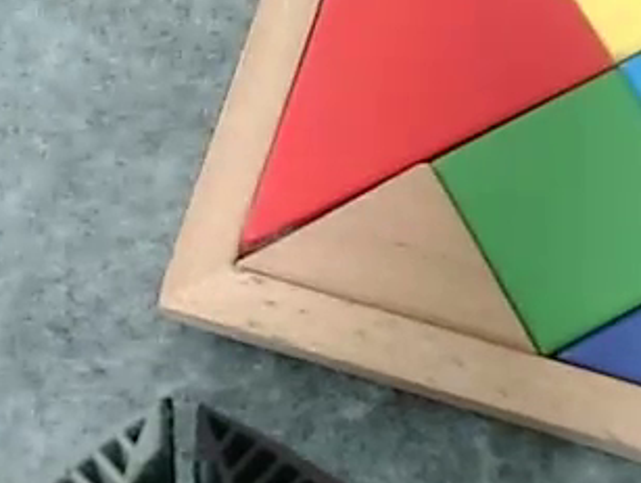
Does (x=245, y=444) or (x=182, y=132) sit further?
(x=182, y=132)

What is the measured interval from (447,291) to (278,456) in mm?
45

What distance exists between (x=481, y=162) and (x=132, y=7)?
0.068 metres

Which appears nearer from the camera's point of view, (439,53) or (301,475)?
(301,475)

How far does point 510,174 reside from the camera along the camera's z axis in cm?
15.2

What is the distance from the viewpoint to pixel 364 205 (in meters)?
0.150

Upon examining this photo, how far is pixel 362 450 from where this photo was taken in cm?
14.9

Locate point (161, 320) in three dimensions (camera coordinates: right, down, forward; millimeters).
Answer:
(-26, 13, 154)

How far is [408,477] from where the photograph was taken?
14.8cm

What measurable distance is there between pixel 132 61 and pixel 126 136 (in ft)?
0.046

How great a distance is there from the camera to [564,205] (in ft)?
0.495

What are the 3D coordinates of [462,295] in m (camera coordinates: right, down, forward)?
(0.022, 0.008, 0.147)

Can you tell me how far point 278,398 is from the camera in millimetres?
151

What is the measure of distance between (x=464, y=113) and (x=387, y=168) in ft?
0.051

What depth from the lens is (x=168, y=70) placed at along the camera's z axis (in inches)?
6.58

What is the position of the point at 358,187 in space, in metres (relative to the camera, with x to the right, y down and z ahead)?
(0.006, -0.009, 0.151)

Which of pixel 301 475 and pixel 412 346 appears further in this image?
pixel 412 346

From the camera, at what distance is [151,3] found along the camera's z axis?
0.171 m

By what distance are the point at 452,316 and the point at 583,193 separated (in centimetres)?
2.9

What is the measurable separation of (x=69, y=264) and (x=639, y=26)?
4.03 inches

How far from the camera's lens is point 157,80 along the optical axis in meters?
0.167
